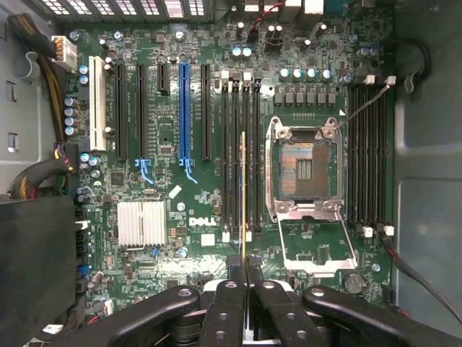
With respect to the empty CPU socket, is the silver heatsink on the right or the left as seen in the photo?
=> Left.
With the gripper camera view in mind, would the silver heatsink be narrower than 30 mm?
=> No.
